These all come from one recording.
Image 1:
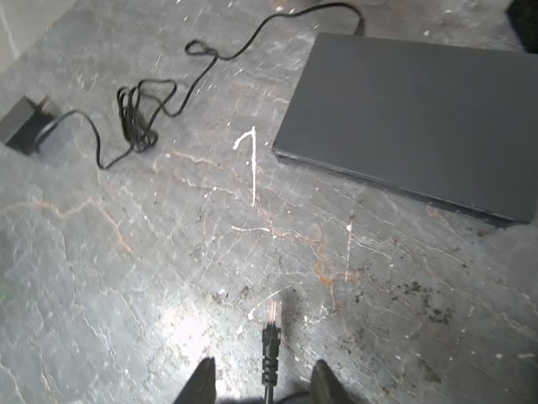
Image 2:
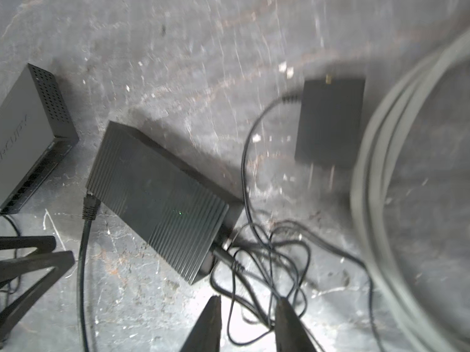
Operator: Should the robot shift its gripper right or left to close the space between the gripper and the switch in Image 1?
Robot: right
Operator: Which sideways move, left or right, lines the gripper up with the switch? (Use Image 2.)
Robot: left
